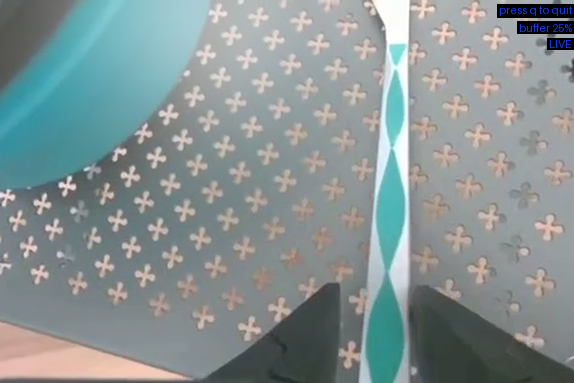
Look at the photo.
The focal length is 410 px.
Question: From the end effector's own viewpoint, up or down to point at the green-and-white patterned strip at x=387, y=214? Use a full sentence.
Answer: In my own camera frame, to point at the green-and-white patterned strip at x=387, y=214 I have to go up.

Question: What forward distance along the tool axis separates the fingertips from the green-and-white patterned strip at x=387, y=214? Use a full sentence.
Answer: The gripper's remaining advance to be level with the green-and-white patterned strip at x=387, y=214 is 0.019 m.

